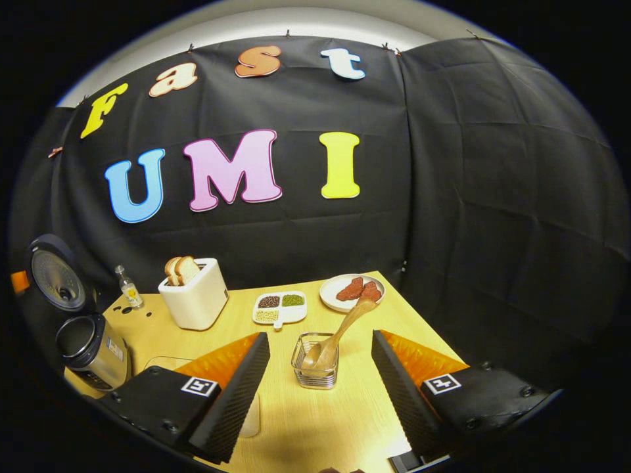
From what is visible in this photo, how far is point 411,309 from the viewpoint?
19.18 inches

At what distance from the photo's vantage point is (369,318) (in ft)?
1.589

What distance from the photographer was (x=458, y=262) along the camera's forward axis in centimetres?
71.0

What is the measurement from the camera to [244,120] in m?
0.629

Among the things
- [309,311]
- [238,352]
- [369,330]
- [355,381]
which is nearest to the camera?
[238,352]

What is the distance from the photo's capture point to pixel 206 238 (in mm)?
714

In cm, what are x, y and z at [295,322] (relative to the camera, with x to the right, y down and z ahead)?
(-5.3, 25.5, 50.3)

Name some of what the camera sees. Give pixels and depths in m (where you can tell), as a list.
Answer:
- cooker (87, 347)
- white toaster (192, 299): 0.442 m
- small bottle (127, 286)
- wire chopstick holder (313, 368)
- wooden spoon (344, 322): 0.308 m
- wooden table (318, 433)

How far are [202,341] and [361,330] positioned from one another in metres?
0.411

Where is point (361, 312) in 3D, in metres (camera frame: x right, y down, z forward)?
(0.070, 0.133, 0.300)

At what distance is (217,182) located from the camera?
2.209 ft

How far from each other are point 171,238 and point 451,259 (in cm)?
113.5

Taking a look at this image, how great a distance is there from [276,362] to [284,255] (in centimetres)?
49.4

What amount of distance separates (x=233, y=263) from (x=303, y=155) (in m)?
0.533

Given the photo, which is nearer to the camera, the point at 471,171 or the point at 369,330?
the point at 369,330

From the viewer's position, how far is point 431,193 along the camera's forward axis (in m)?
0.793

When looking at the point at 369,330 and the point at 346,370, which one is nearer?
the point at 346,370

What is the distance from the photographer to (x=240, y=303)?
60.5cm
